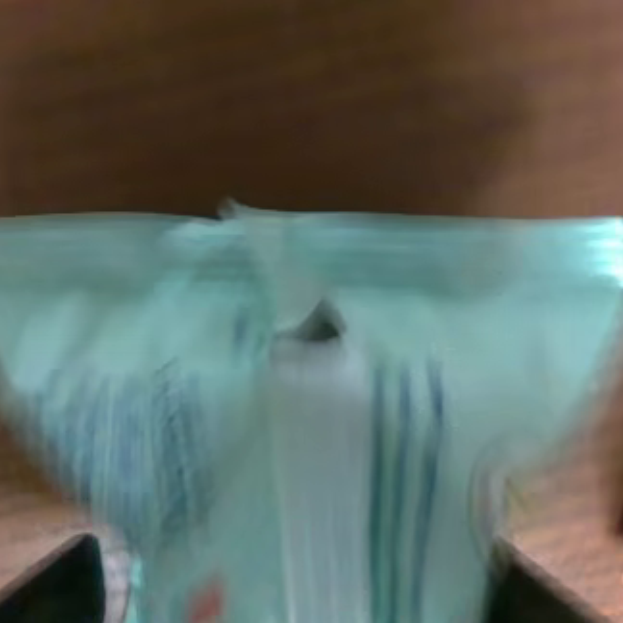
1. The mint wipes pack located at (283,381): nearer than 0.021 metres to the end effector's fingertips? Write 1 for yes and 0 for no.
0
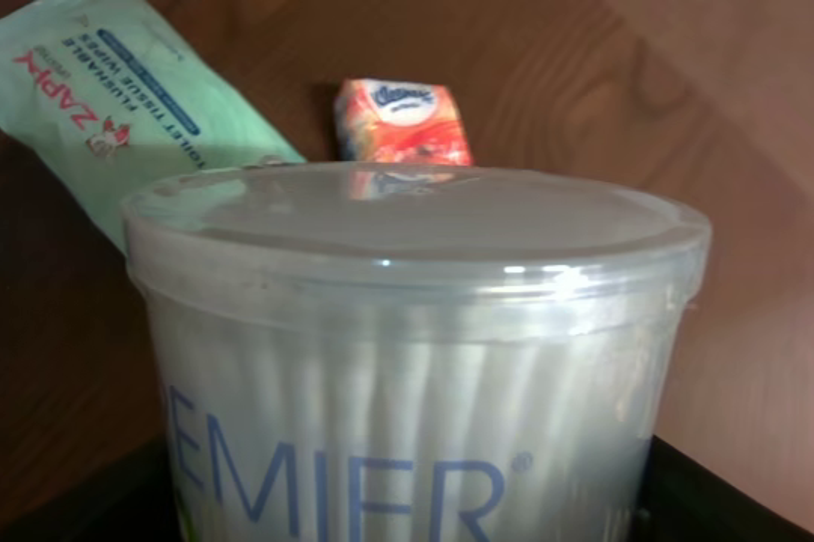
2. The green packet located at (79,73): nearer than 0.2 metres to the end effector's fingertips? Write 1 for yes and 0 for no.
1
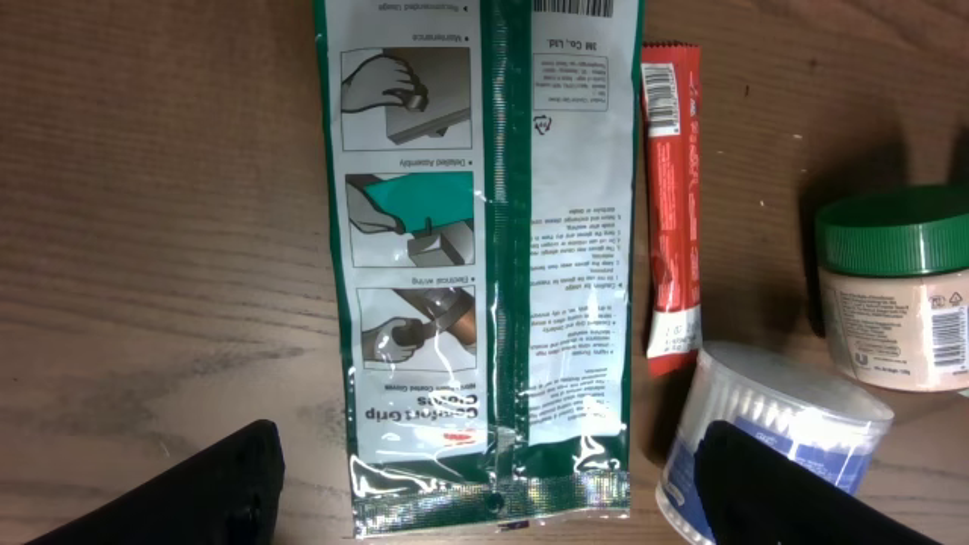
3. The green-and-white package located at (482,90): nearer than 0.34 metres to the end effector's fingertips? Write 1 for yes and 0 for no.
1
